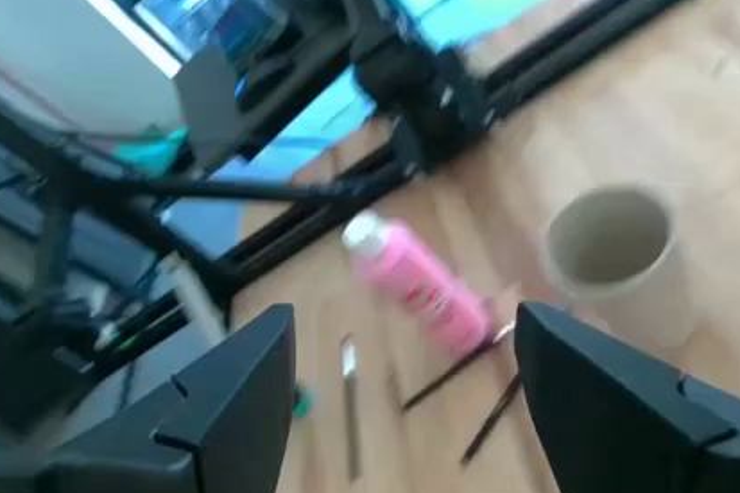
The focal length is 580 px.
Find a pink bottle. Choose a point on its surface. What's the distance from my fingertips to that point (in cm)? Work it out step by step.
Where the fingertips would meet: pixel (417, 323), depth: about 10.9 cm
Pink bottle: pixel (398, 266), depth: about 43.3 cm
Ahead = object depth - fingertip depth = 43.3 - 10.9 = 32.4 cm
Right of the fingertips: about 1.7 cm
Down from the fingertips: about 1.2 cm
Distance = sqrt(ahead^2 + right^2 + down^2) = sqrt(32.4^2 + 1.7^2 + 1.2^2) = 32.5 cm
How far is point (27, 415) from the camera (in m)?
2.789
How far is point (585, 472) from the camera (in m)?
0.080
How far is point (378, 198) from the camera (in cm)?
72.6
